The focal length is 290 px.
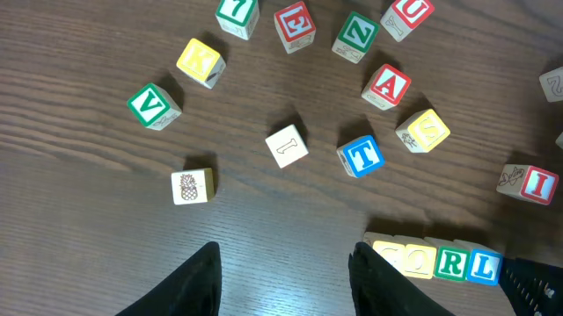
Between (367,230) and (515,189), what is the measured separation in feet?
0.47

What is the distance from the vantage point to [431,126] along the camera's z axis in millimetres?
260

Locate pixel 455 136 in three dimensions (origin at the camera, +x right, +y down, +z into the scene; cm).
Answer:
(17.6, -2.3, 29.0)

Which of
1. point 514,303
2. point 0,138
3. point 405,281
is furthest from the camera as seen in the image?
point 0,138

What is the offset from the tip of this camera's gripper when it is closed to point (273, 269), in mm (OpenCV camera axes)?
(-9, 79, 195)

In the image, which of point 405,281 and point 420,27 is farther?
point 420,27

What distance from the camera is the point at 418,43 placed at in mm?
289

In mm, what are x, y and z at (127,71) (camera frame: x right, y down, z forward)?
(-156, -88, 286)

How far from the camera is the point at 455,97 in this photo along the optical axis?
0.951ft

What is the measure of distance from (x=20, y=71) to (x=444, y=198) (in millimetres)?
449

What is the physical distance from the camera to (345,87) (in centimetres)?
28.9

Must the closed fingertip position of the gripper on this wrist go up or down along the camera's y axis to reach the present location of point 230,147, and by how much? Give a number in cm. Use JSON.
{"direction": "up", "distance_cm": 4.4}

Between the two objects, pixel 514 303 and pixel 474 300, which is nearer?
pixel 514 303

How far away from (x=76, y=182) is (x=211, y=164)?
0.14 m

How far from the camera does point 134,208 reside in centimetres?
28.8

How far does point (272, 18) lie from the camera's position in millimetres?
287

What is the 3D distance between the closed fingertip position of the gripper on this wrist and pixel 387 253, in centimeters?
19.9

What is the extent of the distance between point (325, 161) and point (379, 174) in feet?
0.19

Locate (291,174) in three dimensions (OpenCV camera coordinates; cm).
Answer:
(0.9, 1.6, 28.9)

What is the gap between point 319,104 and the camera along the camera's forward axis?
288 mm

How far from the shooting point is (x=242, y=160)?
288 millimetres

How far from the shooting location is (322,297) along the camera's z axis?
0.956 ft

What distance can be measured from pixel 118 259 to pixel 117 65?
197mm

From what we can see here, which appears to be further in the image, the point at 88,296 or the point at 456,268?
the point at 88,296

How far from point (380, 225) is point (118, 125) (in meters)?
0.28

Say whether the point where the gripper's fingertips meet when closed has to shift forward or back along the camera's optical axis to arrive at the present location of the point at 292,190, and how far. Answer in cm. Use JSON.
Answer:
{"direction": "forward", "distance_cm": 19.4}

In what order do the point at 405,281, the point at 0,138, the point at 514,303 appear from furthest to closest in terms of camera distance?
the point at 0,138
the point at 514,303
the point at 405,281
